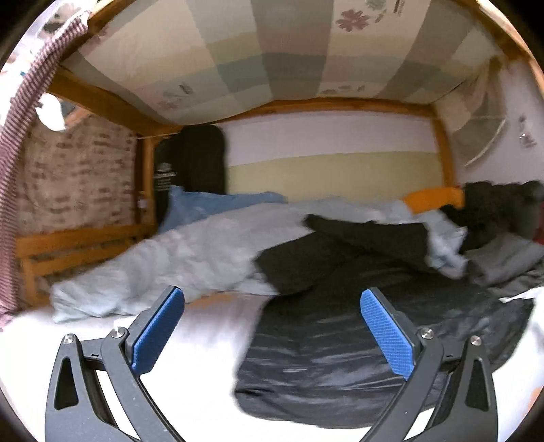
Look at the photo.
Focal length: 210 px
How far is it from the light blue duvet at pixel 177,258 over to the dark quilted puffer jacket at pixel 357,340? No need to be exact.
=> 25 inches.
In this image, which is closer: the light blue duvet at pixel 177,258 or the dark quilted puffer jacket at pixel 357,340?
=> The dark quilted puffer jacket.
Estimate the distance from the camera to point 130,178. No need to be exact.
=> 41 inches.
Pick the farther one: point 217,123 or point 371,72.
=> Point 217,123.
Which of point 276,335 or point 138,146 is the shorter distance from the camera?
=> Point 276,335.
